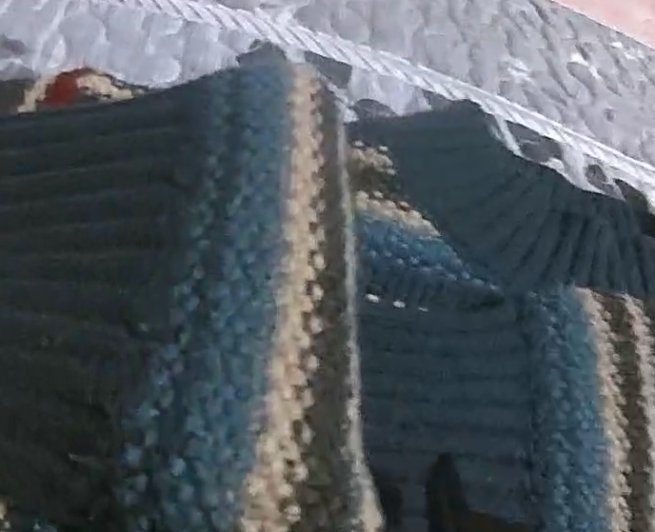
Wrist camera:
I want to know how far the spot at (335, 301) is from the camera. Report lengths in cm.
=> 11.1 cm
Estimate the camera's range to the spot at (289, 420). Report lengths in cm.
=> 9.3 cm
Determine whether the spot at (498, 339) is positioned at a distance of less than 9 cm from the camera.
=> No
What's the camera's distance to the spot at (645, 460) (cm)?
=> 14.5 cm
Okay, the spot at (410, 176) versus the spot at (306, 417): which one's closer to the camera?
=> The spot at (306, 417)
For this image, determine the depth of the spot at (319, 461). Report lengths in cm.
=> 9.0 cm
